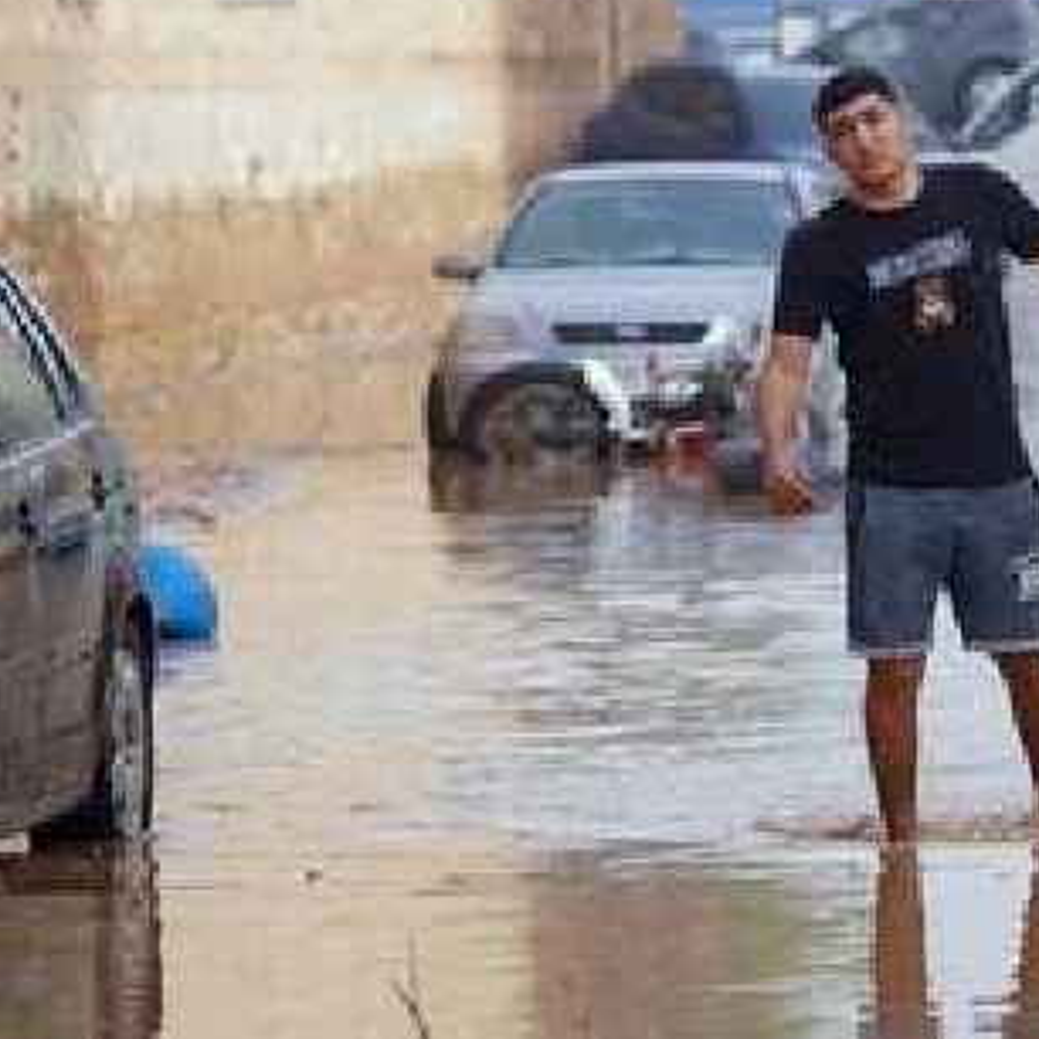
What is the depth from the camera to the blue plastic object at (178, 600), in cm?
2495.3
